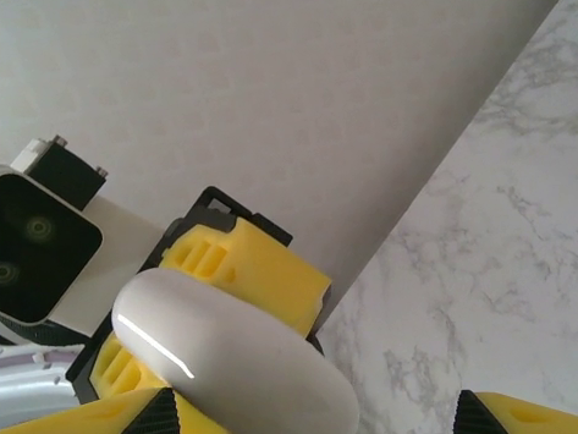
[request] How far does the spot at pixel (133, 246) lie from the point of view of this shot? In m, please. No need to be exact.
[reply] about 0.19 meters
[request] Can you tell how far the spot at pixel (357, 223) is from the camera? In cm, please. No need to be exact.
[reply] about 81 centimeters
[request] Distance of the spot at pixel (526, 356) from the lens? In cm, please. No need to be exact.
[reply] about 46 centimeters
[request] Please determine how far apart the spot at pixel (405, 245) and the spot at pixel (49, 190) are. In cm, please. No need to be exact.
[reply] about 60 centimeters
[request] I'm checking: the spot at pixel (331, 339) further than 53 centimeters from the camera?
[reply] yes
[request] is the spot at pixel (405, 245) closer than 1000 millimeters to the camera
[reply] yes
